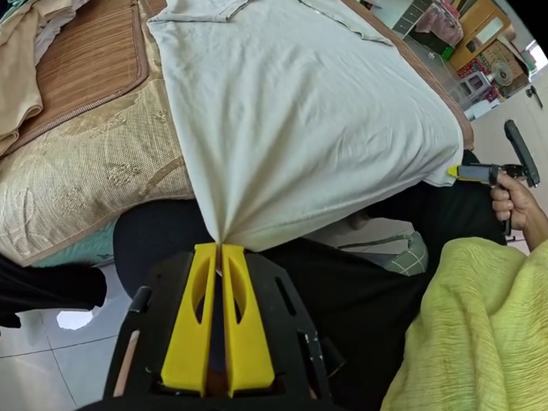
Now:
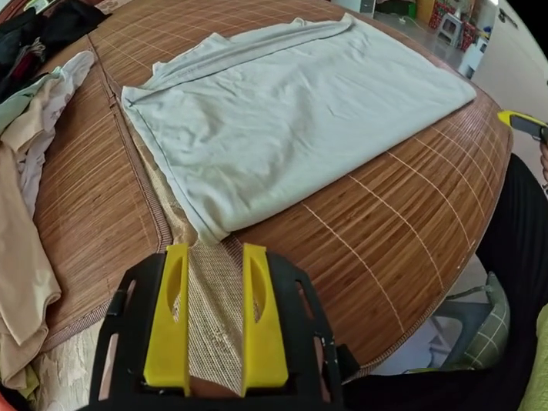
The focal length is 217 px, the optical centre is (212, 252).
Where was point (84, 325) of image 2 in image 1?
[53, 125]
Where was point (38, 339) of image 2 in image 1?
[6, 142]
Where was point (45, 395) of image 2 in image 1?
out of view
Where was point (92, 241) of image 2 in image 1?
[84, 76]
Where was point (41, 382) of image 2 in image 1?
out of view
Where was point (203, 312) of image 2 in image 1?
[153, 105]
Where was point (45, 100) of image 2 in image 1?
out of view
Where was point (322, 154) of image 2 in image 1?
[272, 59]
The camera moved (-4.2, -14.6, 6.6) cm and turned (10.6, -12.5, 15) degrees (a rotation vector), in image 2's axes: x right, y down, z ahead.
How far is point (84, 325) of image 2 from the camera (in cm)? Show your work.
In image 1: (53, 125)
Lens distortion: too large to triangulate
Estimated depth ≈ 20.3 cm
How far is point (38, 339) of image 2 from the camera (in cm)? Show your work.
In image 1: (6, 142)
Lens distortion: too large to triangulate
Estimated depth ≈ 20.8 cm
